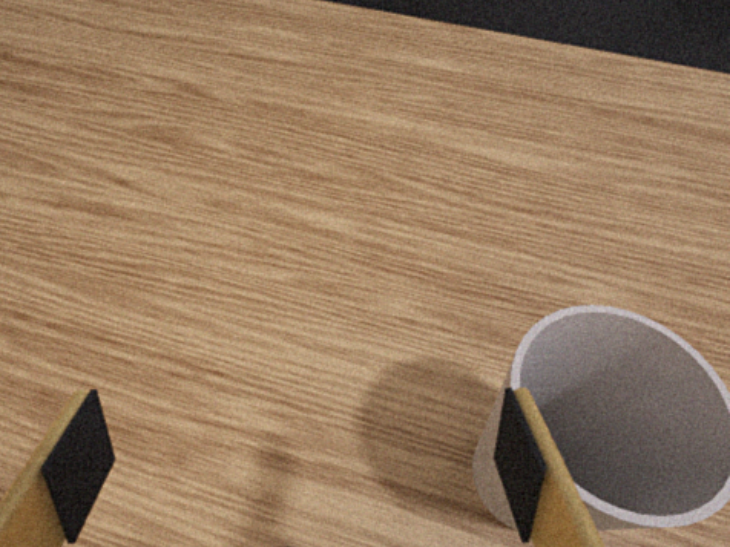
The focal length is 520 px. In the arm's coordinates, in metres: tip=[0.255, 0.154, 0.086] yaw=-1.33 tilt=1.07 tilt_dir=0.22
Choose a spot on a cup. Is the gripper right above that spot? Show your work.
Cup: at (620, 419)
Where the gripper would land if lowered straight down: (314, 519)
Offset right in the picture ~ 0.137 m
Offset up in the picture ~ 0.032 m
Picture right, in the arm's axes = (cos(yaw), sin(yaw)) = (cos(-1.33), sin(-1.33)) = (0.238, -0.971)
Picture up, in the arm's axes = (-sin(yaw), cos(yaw)) = (0.971, 0.238)
Move = offset right * picture right + offset up * picture up = 0.137 * (0.238, -0.971) + 0.032 * (0.971, 0.238) = (0.064, -0.125) m
New position = tip + move = (0.255, 0.154) + (0.064, -0.125) = (0.319, 0.029) m
Length of the move = sqrt(0.064**2 + (-0.125)**2) = 0.140 m
Lined up (within 0.02 m)? 0.140 >= 0.02, so no
